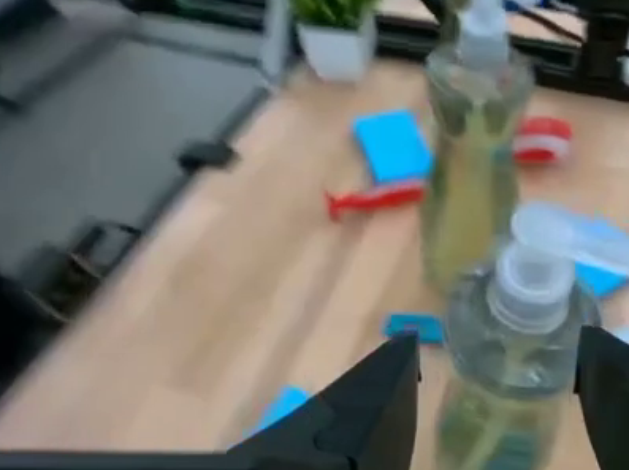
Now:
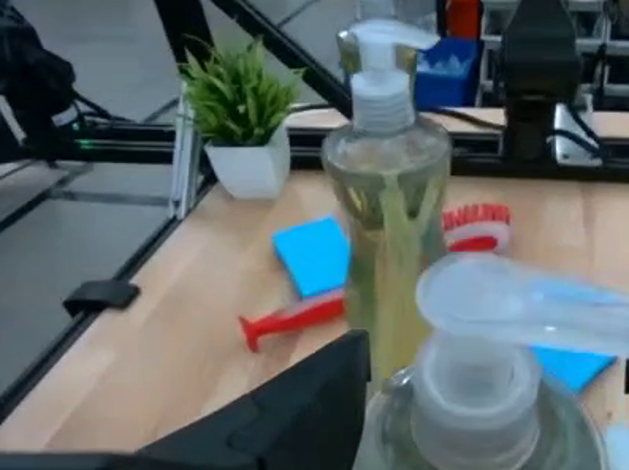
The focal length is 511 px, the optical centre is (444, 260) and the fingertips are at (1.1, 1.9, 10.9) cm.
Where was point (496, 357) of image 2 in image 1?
[551, 260]
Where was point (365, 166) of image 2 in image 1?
[459, 89]
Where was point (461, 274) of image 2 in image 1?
[541, 215]
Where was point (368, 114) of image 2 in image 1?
[471, 48]
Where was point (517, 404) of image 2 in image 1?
[557, 292]
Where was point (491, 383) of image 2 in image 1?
[545, 276]
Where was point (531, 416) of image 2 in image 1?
[565, 302]
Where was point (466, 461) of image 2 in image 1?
[520, 325]
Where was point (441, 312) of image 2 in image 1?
[524, 234]
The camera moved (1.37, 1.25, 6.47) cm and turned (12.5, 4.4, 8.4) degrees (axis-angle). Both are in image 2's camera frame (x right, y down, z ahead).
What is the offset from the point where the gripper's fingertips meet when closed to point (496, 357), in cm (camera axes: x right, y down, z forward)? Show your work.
Same point in image 1: (551, 260)
Lens distortion: small
Corrected for the turn = (551, 260) rotated by (-12.5, -4.4, -8.4) degrees = (519, 359)
Parallax in x = 519 - 496 = 23 px
Pixels from centre = 519 - 444 = 75 px
Depth = (focal length × move right - pixels from centre × move ahead) / parallax = (511 × 1.37 - 75 × 6.47) / 23 = (700.07 - 485.25) / 23 = 214.82 / 23 = 9.3 cm
Right of the camera = (x - centre x) × depth / focal length = (496 - 444) × 9.3 / 511 = 0.9 cm
Down from the camera = (y - centre y) × depth / focal length = (357 - 260) × 9.3 / 511 = 1.8 cm
From the fingertips = (right, down, depth) - fingertips = (0.9, 1.8, 9.3) - (1.1, 1.9, 10.9) = (-0.2, -0.1, -1.6) cm
Would the fingertips close on that exact spot? yes
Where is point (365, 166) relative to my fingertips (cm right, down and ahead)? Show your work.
Same point in image 1: (459, 89)
Lens distortion: small
Corrected for the turn = (459, 89) rotated by (-12.5, -4.4, -8.4) degrees = (404, 208)
Parallax in y = 208 - 166 = 42 px
Pixels from centre = 208 - 260 = -52 px
Depth = (focal length × move down - pixels from centre × move ahead) / parallax = (511 × 1.25 - (-52) × 6.47) / 42 = (638.75 - (-336.44)) / 42 = 975.19 / 42 = 23.2 cm
Right of the camera = (x - centre x) × depth / focal length = (365 - 444) × 23.2 / 511 = -3.6 cm
Down from the camera = (y - centre y) × depth / focal length = (166 - 260) × 23.2 / 511 = -4.3 cm
From the fingertips = (right, down, depth) - fingertips = (-3.6, -4.3, 23.2) - (1.1, 1.9, 10.9) = (-4.7, -6.2, 12.3) cm
Would the fingertips close on that exact spot? no
